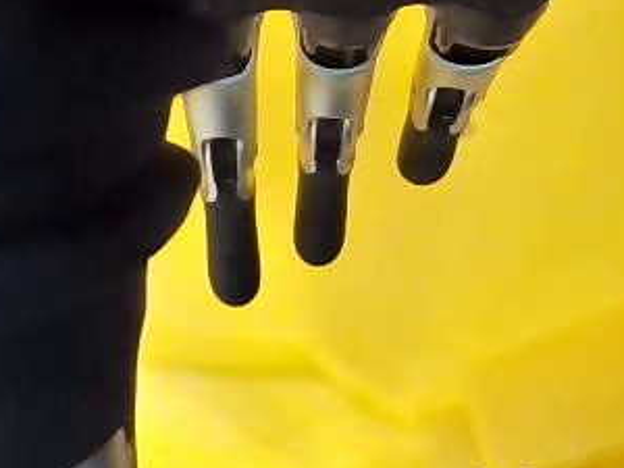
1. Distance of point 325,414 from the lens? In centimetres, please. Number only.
24.8
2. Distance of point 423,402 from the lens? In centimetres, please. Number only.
25.0
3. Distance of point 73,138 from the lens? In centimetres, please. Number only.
5.1
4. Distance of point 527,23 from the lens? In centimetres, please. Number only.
10.5
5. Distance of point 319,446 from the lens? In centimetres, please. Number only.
25.7
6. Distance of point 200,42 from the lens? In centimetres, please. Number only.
6.2
